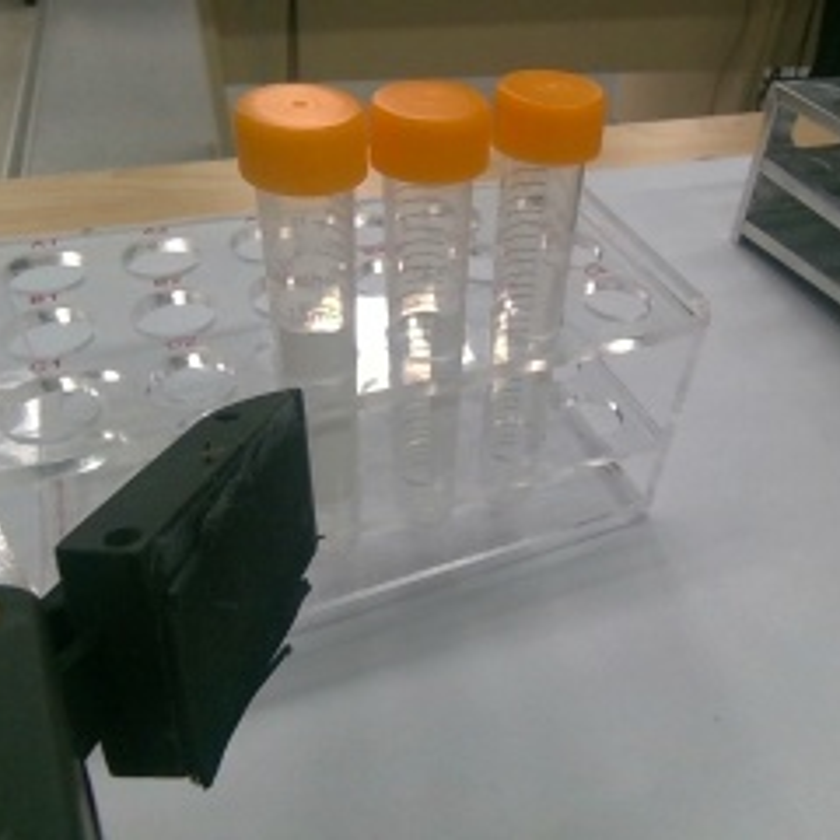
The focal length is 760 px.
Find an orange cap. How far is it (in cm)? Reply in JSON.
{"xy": [299, 120], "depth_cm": 11.7}
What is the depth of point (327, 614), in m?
0.19
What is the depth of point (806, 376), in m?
0.29
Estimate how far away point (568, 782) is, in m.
0.17
